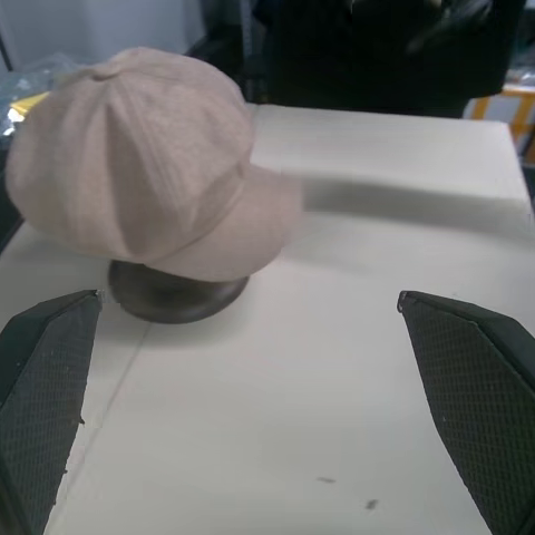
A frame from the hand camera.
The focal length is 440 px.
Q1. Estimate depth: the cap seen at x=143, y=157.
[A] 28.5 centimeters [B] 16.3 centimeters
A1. A

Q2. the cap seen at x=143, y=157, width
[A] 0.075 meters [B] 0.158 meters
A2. B

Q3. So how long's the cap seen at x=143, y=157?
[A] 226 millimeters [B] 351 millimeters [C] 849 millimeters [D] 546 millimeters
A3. A

